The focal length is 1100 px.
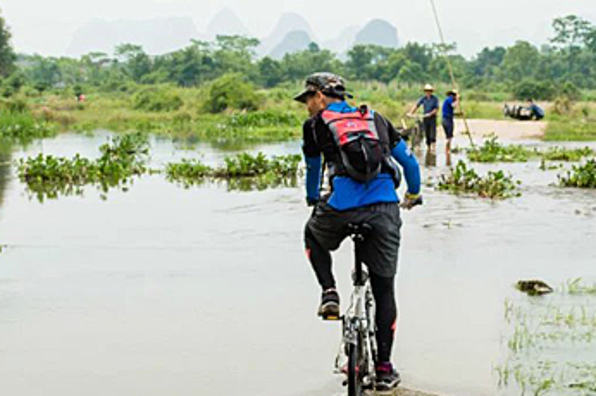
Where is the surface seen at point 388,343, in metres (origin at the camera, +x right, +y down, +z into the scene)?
(0.55, 0.89, 6.72)

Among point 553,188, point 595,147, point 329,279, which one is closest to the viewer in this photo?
point 329,279

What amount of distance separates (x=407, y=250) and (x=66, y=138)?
1111 inches

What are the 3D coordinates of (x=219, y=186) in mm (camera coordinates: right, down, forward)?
(-1494, -213, 20842)

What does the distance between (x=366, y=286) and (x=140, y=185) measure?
49.3ft

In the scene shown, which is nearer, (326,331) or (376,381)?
(376,381)

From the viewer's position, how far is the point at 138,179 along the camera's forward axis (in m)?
22.2

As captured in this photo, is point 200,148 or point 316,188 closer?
point 316,188

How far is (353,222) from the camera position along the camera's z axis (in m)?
6.35

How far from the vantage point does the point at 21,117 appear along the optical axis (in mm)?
42073

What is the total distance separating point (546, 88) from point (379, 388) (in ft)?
207

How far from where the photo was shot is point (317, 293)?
10115mm

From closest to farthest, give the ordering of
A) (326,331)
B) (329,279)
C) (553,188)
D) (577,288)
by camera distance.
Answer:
1. (329,279)
2. (326,331)
3. (577,288)
4. (553,188)

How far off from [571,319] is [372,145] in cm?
351

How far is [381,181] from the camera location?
6.42m

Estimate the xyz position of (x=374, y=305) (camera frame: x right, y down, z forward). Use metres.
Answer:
(0.50, 0.70, 7.19)

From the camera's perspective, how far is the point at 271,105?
57913 millimetres

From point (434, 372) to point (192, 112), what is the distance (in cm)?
4800

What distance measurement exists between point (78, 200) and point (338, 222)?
12.7 m

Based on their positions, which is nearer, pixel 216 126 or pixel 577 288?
pixel 577 288

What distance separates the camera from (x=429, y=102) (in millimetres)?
24776

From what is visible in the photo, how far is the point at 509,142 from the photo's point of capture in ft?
111

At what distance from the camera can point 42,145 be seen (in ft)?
114
